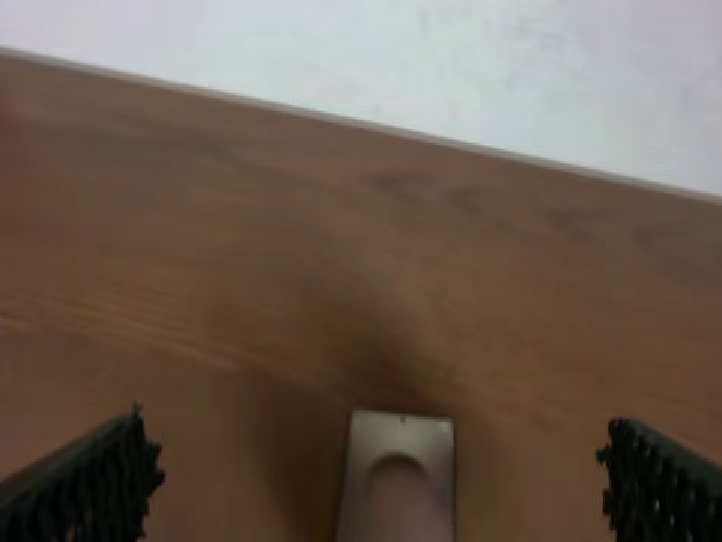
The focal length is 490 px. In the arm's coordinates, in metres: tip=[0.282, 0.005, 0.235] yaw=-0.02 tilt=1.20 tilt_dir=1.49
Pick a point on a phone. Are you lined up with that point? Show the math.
Phone: at (399, 475)
Going straight down, the gripper lands: below the image
Offset right in the image ~ 0.044 m
Offset up in the image ~ 0.082 m
Image right, in the arm's axes = (cos(yaw), sin(yaw)) = (cos(-0.02), sin(-0.02)) = (1.000, -0.020)
Image up, in the arm's axes = (-sin(yaw), cos(yaw)) = (0.020, 1.000)
Move = offset right * image right + offset up * image up = 0.044 * (1.000, -0.020) + 0.082 * (0.020, 1.000) = (0.046, 0.081) m
Goal = tip + move = (0.282, 0.005) + (0.046, 0.081) = (0.328, 0.086) m
Length of the move = sqrt(0.046**2 + 0.081**2) = 0.093 m
Lined up (within 0.02 m)? 0.093 >= 0.02, so no
